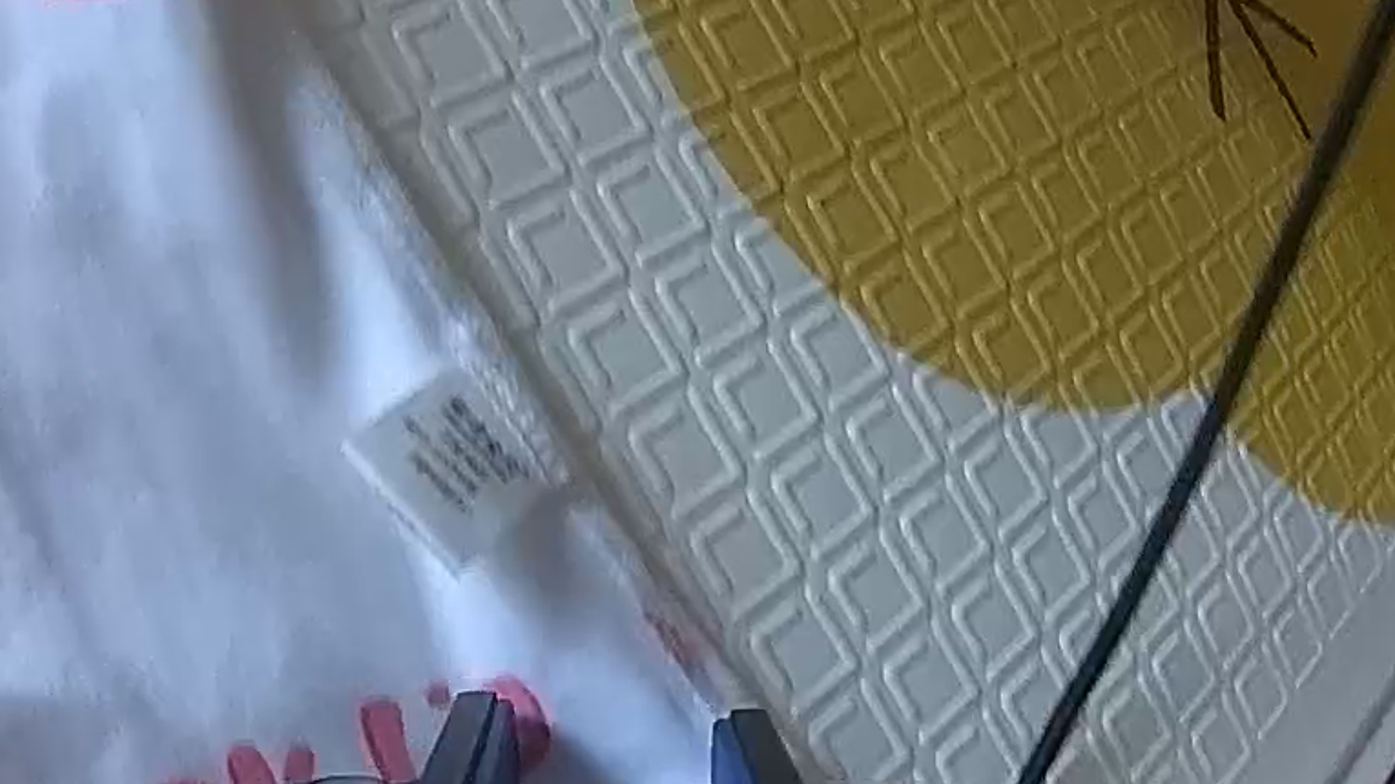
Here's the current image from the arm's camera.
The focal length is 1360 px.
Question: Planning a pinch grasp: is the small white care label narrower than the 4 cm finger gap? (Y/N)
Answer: Y.

